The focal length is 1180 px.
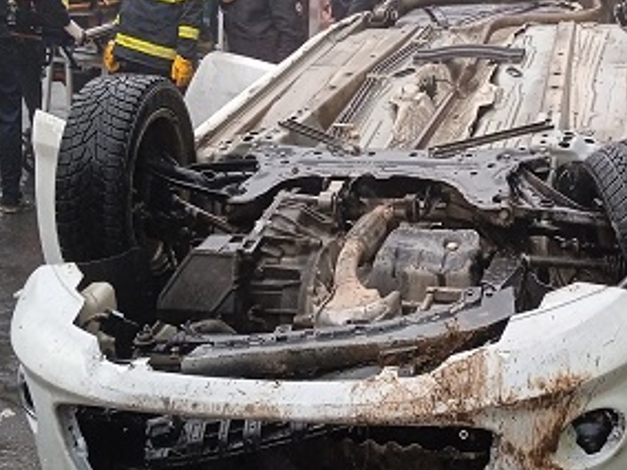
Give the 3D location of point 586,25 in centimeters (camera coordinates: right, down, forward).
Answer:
(115, -89, 488)

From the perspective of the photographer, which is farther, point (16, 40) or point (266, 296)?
point (16, 40)

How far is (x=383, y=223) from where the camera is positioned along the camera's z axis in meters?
3.31

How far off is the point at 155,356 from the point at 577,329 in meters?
0.97

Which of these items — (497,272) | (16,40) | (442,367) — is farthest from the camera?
(16,40)

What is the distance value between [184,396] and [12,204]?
459 centimetres

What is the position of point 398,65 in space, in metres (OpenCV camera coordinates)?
(0.34, -0.69, 4.74)

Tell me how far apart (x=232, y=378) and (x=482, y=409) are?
559 mm

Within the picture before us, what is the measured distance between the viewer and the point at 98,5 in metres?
8.02

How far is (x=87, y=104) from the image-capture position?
3.46 metres

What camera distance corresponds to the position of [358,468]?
2697mm

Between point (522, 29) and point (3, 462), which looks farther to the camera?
point (522, 29)

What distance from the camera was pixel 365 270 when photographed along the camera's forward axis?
3143 mm

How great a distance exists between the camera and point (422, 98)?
4.29 metres

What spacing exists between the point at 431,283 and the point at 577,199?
0.61m

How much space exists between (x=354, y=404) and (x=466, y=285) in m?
0.71

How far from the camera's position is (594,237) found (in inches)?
122

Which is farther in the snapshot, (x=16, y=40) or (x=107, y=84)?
(x=16, y=40)

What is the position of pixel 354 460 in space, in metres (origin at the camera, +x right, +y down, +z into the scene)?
(0.09, 0.51, 2.70)

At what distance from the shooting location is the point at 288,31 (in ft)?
22.5

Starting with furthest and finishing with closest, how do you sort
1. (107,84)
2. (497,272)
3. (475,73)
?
(475,73) > (107,84) > (497,272)

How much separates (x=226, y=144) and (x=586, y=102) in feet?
4.19

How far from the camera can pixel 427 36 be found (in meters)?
5.03
